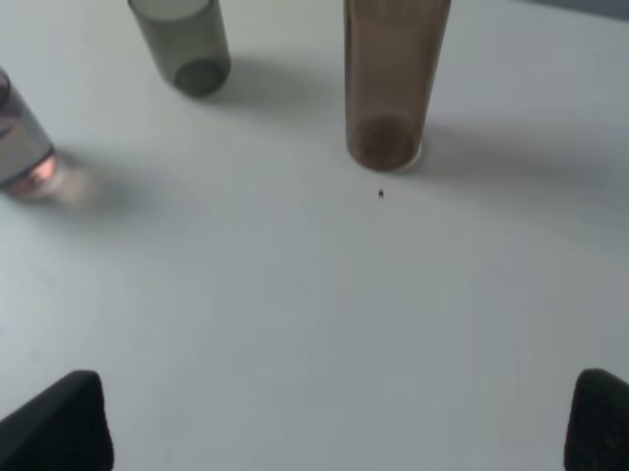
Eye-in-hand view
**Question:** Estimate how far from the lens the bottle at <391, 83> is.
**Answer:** approximately 39.5 cm

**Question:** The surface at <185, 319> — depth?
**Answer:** approximately 43.4 cm

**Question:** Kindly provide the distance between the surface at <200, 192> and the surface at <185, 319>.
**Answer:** approximately 10.7 cm

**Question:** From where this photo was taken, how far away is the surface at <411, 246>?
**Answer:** approximately 46.1 cm

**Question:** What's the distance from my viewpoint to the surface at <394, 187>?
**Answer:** approximately 48.4 cm

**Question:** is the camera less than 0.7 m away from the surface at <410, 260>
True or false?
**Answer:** true

